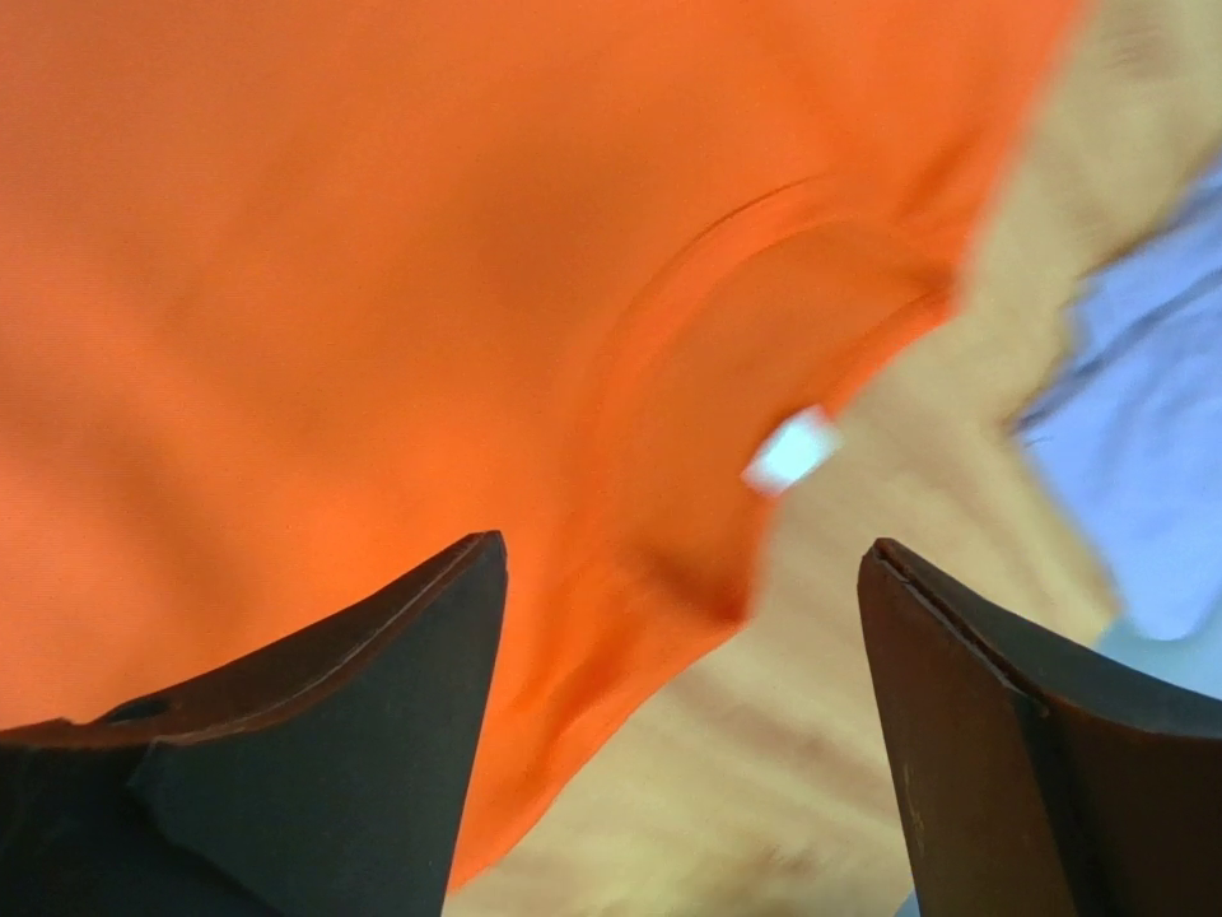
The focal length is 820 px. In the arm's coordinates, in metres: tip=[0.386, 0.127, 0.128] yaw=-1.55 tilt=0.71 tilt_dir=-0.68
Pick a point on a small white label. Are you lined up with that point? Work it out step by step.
Small white label: pixel (793, 450)
Going straight down, the gripper lands at: (498, 396)
Offset right in the image ~ 0.108 m
Offset up in the image ~ -0.036 m
Image right, in the arm's axes = (cos(yaw), sin(yaw)) = (cos(-1.55), sin(-1.55)) = (0.021, -1.000)
Image up, in the arm's axes = (-sin(yaw), cos(yaw)) = (1.000, 0.021)
Move = offset right * image right + offset up * image up = 0.108 * (0.021, -1.000) + (-0.036) * (1.000, 0.021) = (-0.034, -0.109) m
Goal = tip + move = (0.386, 0.127) + (-0.034, -0.109) = (0.352, 0.018) m
Length of the move = sqrt((-0.034)**2 + (-0.109)**2) = 0.114 m
Lined up (within 0.02 m)? 0.114 >= 0.02, so no
